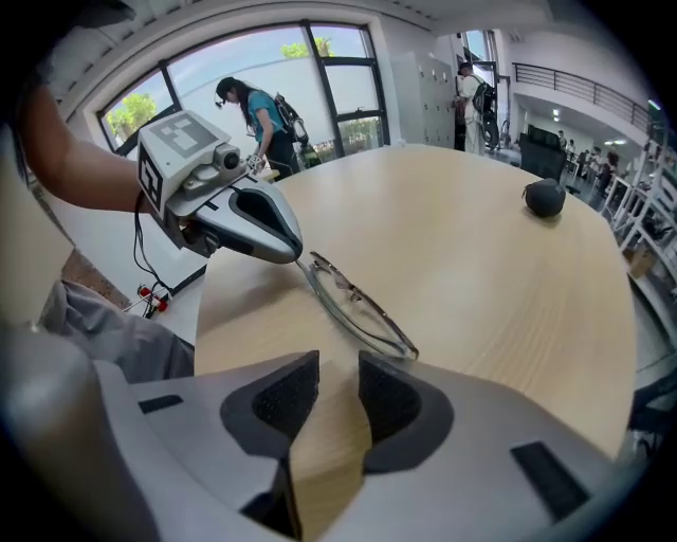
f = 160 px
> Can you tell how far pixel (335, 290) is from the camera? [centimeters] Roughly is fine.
From where the picture was taken, pixel (335, 290) is about 17 cm away.
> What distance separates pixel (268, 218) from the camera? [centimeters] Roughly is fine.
The depth of pixel (268, 218) is 18 cm.
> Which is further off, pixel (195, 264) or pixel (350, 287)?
Checking pixel (195, 264) against pixel (350, 287), the farther from the camera turns out to be pixel (195, 264).
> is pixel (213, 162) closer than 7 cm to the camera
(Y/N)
N.
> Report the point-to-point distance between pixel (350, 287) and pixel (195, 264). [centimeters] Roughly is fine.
The distance of pixel (350, 287) from pixel (195, 264) is about 231 cm.
